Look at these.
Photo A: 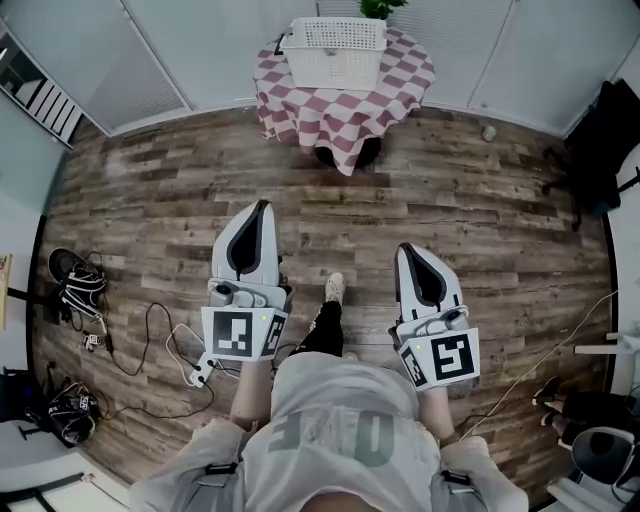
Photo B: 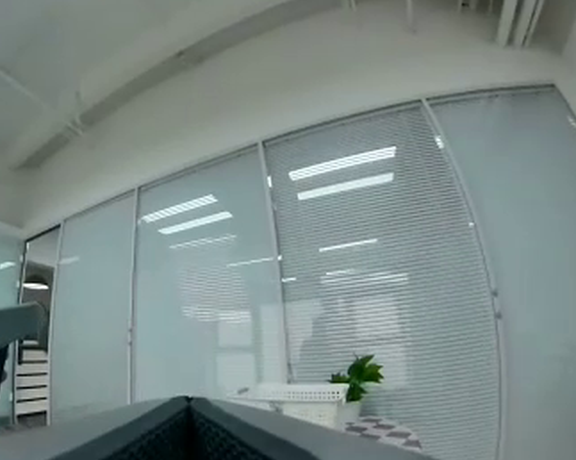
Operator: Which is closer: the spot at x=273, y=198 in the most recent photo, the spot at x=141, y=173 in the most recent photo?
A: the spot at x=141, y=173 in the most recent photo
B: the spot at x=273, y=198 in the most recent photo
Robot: B
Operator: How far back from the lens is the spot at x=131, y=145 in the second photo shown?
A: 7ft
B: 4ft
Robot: A
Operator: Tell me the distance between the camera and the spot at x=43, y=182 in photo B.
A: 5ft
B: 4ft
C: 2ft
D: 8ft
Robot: D
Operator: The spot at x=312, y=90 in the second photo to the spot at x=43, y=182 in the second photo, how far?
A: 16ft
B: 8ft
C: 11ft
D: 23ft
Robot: C
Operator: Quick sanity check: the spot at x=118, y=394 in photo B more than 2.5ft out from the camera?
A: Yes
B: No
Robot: A
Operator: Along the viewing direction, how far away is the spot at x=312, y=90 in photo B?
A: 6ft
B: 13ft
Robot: A
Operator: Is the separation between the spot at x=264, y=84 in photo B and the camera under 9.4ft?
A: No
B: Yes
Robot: B
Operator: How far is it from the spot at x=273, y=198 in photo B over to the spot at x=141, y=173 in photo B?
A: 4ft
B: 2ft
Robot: A
